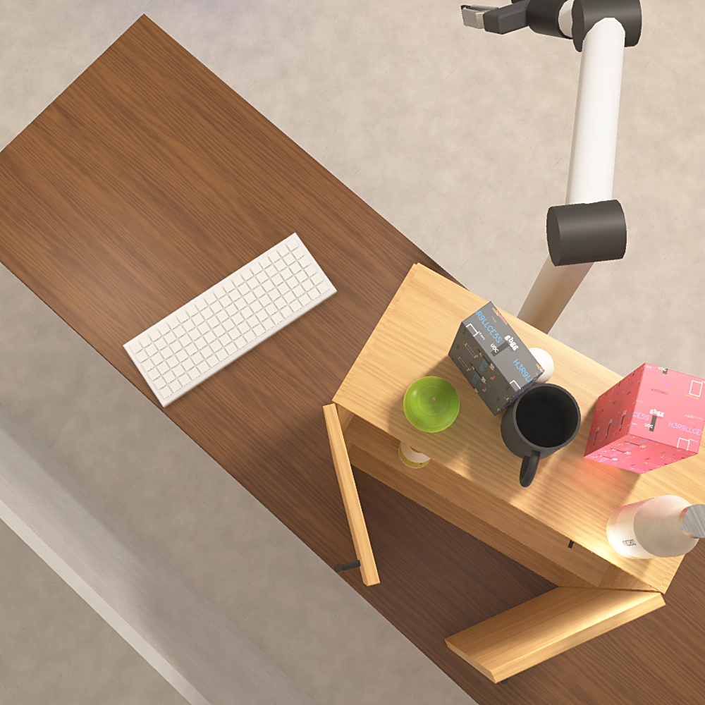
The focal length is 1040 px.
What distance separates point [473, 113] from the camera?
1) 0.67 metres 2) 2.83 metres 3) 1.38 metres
2) 2.83 metres
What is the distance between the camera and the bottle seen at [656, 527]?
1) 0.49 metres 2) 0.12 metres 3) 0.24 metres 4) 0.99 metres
4) 0.99 metres
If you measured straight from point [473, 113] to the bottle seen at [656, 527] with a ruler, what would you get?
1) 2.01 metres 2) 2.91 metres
1) 2.01 metres
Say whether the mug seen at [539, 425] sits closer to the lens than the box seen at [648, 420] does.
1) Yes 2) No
2) No
